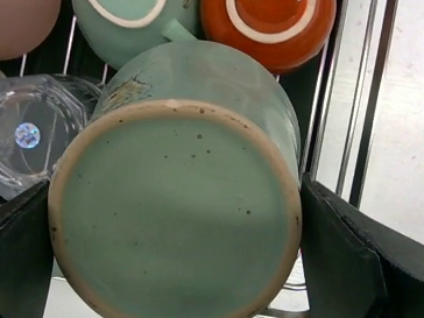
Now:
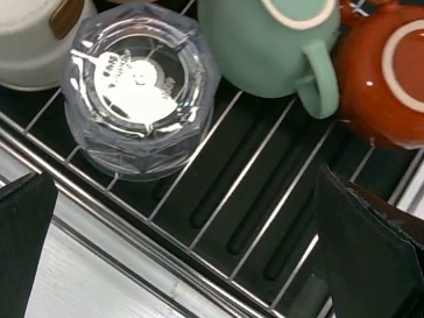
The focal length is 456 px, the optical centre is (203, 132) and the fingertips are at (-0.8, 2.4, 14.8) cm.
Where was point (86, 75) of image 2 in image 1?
out of view
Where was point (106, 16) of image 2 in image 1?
out of view
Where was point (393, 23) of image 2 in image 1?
out of view
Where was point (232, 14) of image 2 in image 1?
[94, 31]
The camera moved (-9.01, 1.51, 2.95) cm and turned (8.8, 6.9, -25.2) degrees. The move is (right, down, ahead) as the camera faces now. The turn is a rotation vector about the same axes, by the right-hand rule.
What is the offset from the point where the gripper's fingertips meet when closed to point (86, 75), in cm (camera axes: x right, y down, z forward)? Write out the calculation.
In image 1: out of view, so can't triangulate
Estimated depth ≈ 18.9 cm
Right of the camera = (x - centre x) · depth / focal length = (86 - 203) · 18.9 / 456 = -4.8 cm
Down from the camera = (y - centre y) · depth / focal length = (75 - 132) · 18.9 / 456 = -2.4 cm
From the fingertips = (right, down, depth) - fingertips = (-4.8, -2.4, 18.9) - (-0.8, 2.4, 14.8) = (-4.0, -4.8, 4.1) cm
Between the fingers? no
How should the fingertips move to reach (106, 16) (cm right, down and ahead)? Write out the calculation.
In image 1: out of view, so can't triangulate
Estimated depth ≈ 19.3 cm
Right of the camera = (x - centre x) · depth / focal length = (106 - 203) · 19.3 / 456 = -4.1 cm
Down from the camera = (y - centre y) · depth / focal length = (16 - 132) · 19.3 / 456 = -4.9 cm
From the fingertips = (right, down, depth) - fingertips = (-4.1, -4.9, 19.3) - (-0.8, 2.4, 14.8) = (-3.3, -7.3, 4.5) cm
Between the fingers? no
